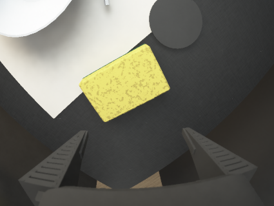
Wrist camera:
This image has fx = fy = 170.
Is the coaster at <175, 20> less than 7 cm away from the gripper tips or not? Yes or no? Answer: No
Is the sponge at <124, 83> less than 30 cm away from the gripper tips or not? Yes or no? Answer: Yes
